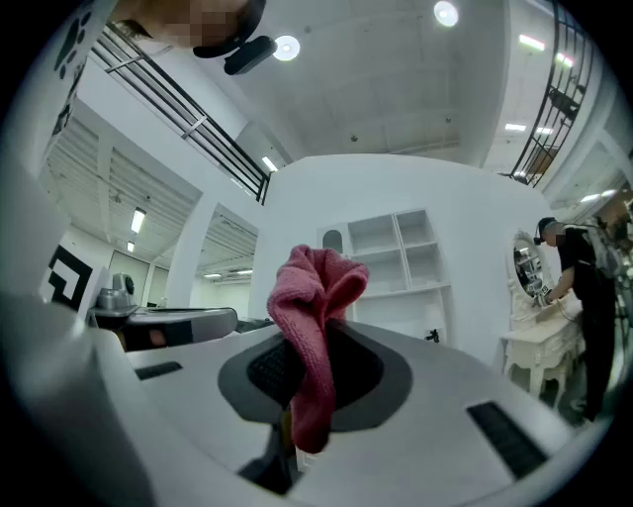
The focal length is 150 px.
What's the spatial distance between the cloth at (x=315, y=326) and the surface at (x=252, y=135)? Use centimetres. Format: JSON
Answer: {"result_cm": 537.6}
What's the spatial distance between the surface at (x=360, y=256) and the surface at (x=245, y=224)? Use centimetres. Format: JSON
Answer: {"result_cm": 196.0}
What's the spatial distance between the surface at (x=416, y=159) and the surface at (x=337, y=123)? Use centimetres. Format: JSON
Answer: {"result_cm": 347.0}
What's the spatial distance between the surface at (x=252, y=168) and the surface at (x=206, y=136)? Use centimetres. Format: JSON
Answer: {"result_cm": 122.9}
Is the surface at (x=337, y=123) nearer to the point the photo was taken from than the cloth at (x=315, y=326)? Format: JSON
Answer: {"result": false}
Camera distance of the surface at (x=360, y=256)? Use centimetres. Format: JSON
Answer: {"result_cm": 122.4}
